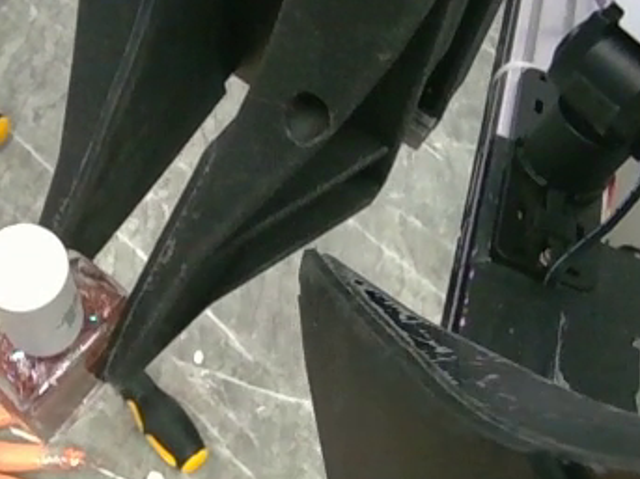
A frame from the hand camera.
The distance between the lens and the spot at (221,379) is 18.8 in.
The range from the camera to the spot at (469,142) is 25.3 in.
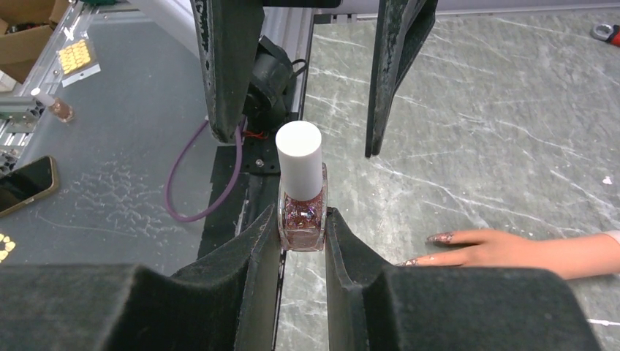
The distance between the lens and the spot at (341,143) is 19.8 in.
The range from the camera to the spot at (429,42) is 22.4 in.
